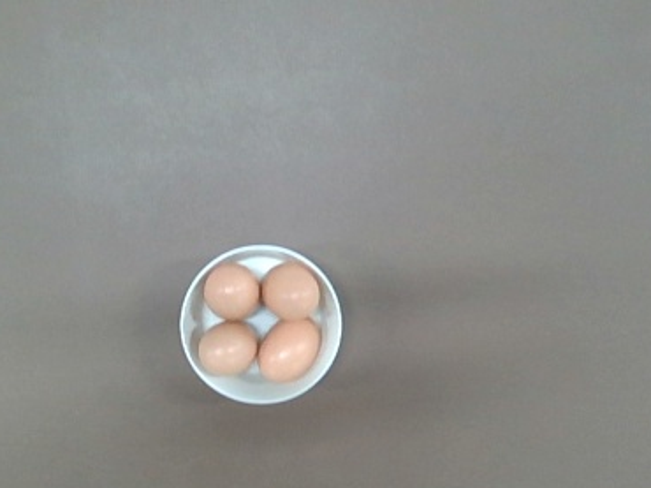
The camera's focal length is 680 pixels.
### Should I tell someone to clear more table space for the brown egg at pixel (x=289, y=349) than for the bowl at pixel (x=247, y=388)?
No.

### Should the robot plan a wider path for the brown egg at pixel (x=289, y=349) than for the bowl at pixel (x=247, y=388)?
No.

